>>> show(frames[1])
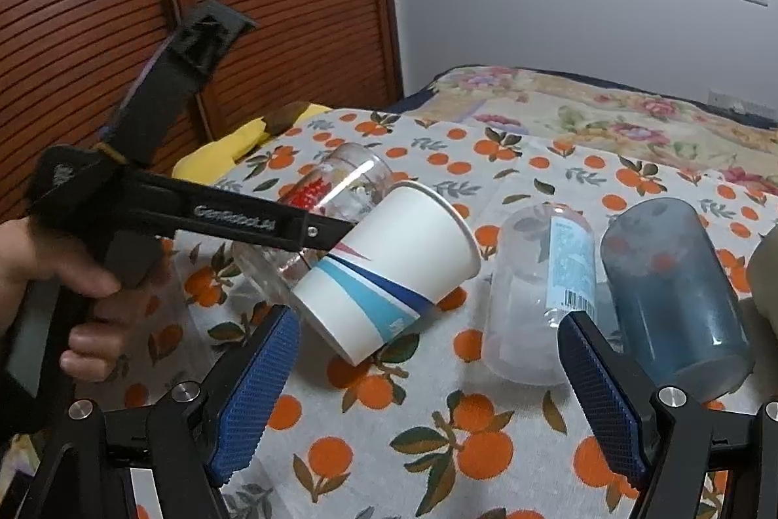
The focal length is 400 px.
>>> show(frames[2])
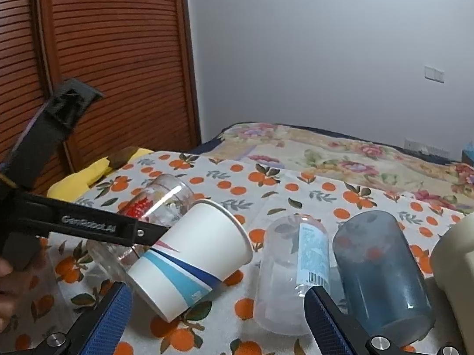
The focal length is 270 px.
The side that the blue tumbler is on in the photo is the right.
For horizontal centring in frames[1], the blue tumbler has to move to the left.
